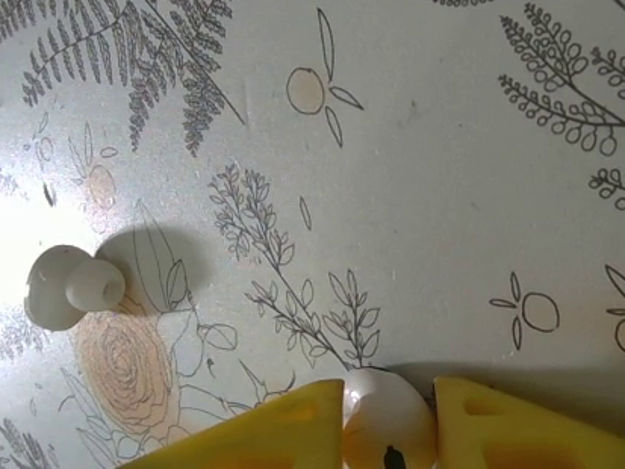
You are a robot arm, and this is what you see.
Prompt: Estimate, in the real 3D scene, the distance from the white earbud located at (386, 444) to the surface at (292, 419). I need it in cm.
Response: 1.6

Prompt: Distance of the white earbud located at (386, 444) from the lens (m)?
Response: 0.087

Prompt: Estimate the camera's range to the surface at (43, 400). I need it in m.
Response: 0.188

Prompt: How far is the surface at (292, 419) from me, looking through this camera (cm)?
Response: 8.0

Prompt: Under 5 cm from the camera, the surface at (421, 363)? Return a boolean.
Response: false

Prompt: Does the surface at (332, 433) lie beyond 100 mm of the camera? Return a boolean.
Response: false

